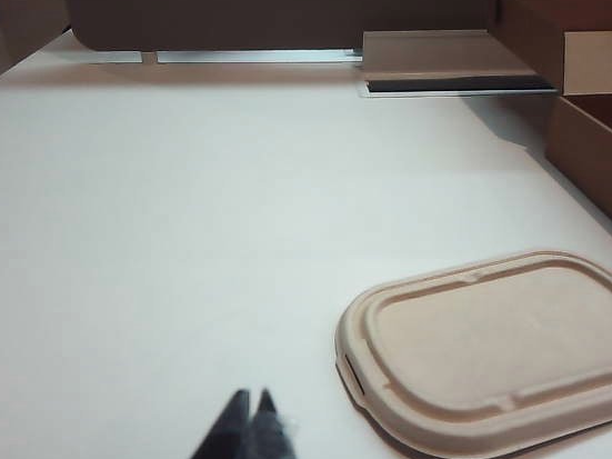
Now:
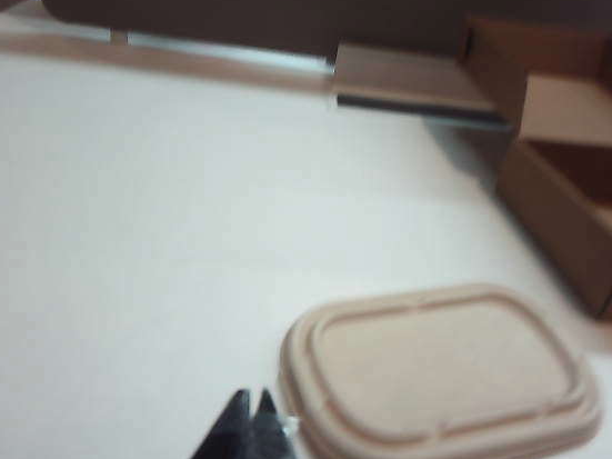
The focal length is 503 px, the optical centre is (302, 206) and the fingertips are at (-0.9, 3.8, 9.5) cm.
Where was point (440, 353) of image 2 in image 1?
[504, 323]
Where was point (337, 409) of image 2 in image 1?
[398, 388]
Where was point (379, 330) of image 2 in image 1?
[435, 307]
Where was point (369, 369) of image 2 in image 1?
[429, 346]
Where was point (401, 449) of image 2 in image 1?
[471, 422]
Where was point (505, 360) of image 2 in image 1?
[576, 324]
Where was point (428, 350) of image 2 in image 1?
[490, 321]
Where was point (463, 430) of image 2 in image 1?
[538, 398]
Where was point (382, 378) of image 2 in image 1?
[444, 353]
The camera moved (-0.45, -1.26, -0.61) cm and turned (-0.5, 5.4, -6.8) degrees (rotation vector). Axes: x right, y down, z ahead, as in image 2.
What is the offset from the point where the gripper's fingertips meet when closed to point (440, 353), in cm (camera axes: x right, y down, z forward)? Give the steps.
In image 1: (504, 323)
Lens distortion: small
With the camera's turn undone = (504, 323) rotated by (0.5, -5.4, 6.8) degrees = (436, 334)
Shift in y = 334 - 353 = -19 px
Pixels from centre = 334 - 206 = 128 px
Depth = (focal length × move down - pixels from centre × move ahead) / shift = (503 × (-1.26) - 128 × (-0.61)) / (-19) = (-633.78 - (-78.08)) / (-19) = -555.7 / (-19) = 29.2 cm
Right of the camera = (x - centre x) × depth / focal length = (440 - 302) × 29.2 / 503 = 8.0 cm
Down from the camera = (y - centre y) × depth / focal length = (353 - 206) × 29.2 / 503 = 8.5 cm
Offset = (right, down, depth) - fingertips = (8.0, 8.5, 29.2) - (-0.9, 3.8, 9.5) = (8.9, 4.7, 19.7) cm
Would closing now pinch that exact spot? no
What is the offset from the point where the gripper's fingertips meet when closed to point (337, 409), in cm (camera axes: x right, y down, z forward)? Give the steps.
In image 1: (398, 388)
Lens distortion: small
With the camera's turn undone = (398, 388) rotated by (0.5, -5.4, 6.8) degrees = (328, 388)
Shift in y = 388 - 409 = -21 px
Pixels from centre = 388 - 206 = 182 px
Depth = (focal length × move down - pixels from centre × move ahead) / shift = (503 × (-1.26) - 182 × (-0.61)) / (-21) = (-633.78 - (-111.02)) / (-21) = -522.76 / (-21) = 24.9 cm
Right of the camera = (x - centre x) × depth / focal length = (337 - 302) × 24.9 / 503 = 1.7 cm
Down from the camera = (y - centre y) × depth / focal length = (409 - 206) × 24.9 / 503 = 10.0 cm
Offset = (right, down, depth) - fingertips = (1.7, 10.0, 24.9) - (-0.9, 3.8, 9.5) = (2.6, 6.2, 15.4) cm
Would closing now pinch that exact spot? no
